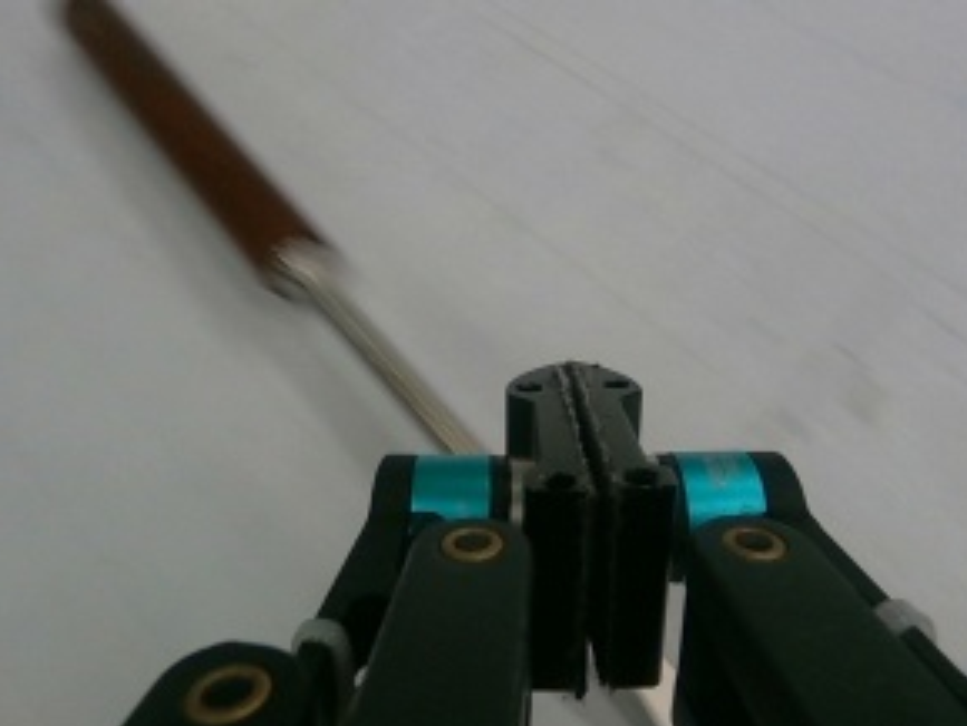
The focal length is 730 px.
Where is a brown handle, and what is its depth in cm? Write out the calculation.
Location: (262, 222)
Opposite edges: (164, 148), (206, 110)
Apparent size = √((206 − 164)² + (148 − 110)²) = 57 px
Physical size ≈ 1.5 cm
Depth = focal length × physical size ÷ apparent size = 730 × 1.5 ÷ 57 = 19.2 cm
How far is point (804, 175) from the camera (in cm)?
18.7
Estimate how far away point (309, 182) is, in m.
0.190
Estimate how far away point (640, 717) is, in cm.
13.1
